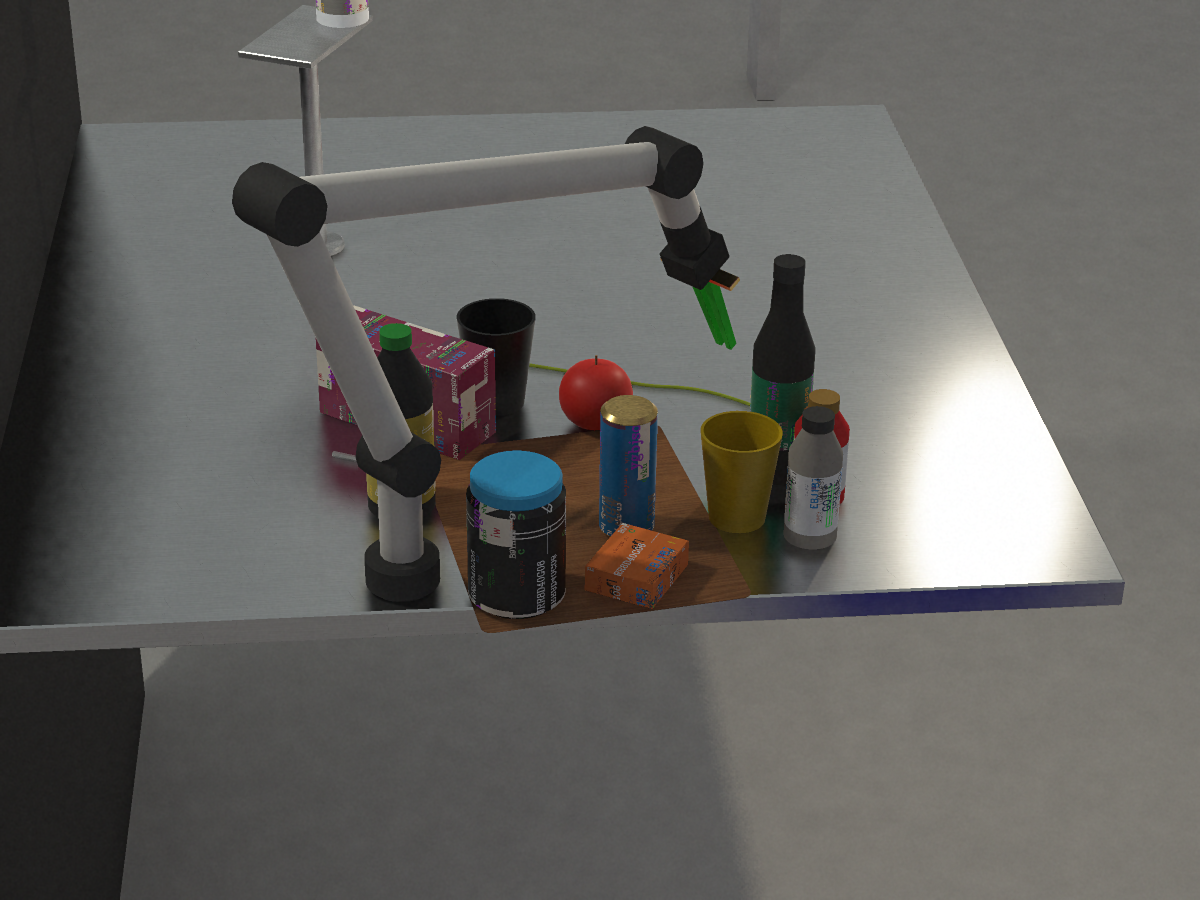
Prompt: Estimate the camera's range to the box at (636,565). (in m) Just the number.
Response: 2.12

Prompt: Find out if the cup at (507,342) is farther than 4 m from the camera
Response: no

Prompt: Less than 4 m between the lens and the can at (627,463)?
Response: yes

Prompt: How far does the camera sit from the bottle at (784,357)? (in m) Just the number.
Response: 2.22

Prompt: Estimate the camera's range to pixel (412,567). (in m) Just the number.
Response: 2.10

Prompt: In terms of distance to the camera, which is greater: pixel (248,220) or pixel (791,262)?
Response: pixel (791,262)

